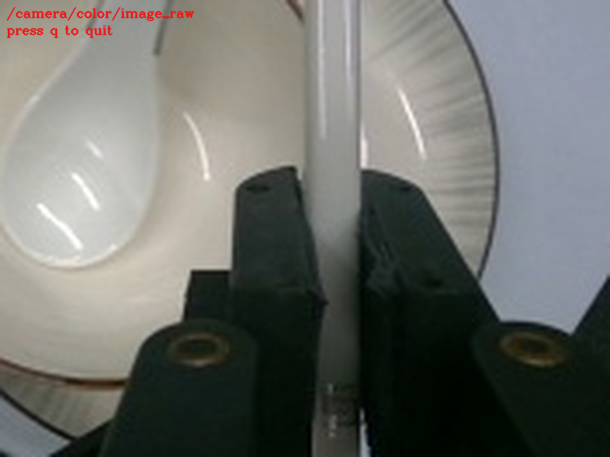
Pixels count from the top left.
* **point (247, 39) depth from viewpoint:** 201 mm.
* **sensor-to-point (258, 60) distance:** 205 mm.
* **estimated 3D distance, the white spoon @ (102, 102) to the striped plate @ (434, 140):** 112 mm.
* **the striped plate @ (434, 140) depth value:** 253 mm.
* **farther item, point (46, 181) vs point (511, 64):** Point (511, 64).
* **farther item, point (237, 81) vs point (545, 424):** Point (237, 81).
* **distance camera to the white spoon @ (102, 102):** 201 mm.
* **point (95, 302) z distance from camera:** 212 mm.
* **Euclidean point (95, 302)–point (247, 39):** 85 mm.
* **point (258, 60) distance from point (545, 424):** 158 mm.
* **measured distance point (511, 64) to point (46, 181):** 174 mm.
